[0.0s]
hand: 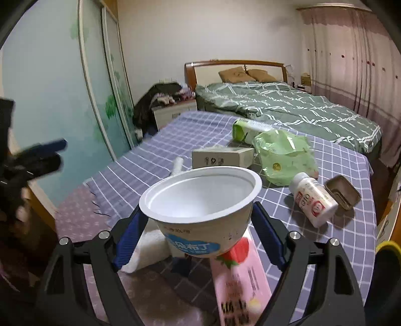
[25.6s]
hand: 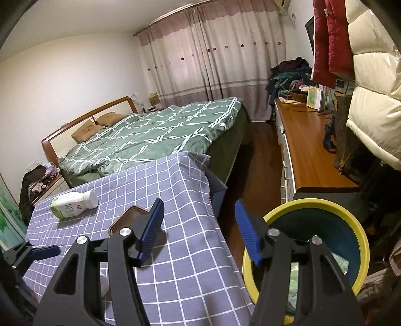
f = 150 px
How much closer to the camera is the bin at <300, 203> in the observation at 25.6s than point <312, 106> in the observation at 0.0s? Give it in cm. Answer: 95.0 cm
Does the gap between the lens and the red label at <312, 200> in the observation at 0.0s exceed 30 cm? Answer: no
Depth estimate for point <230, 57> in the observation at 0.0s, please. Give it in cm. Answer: 203.7 cm
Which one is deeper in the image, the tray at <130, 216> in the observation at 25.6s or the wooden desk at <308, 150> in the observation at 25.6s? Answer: the wooden desk
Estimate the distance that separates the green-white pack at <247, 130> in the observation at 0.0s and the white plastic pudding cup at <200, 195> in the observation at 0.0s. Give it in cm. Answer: 25.8 cm
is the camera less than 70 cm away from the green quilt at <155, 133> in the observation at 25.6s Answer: no
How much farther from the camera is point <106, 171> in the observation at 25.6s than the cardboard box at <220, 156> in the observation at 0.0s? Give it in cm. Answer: 70.0 cm
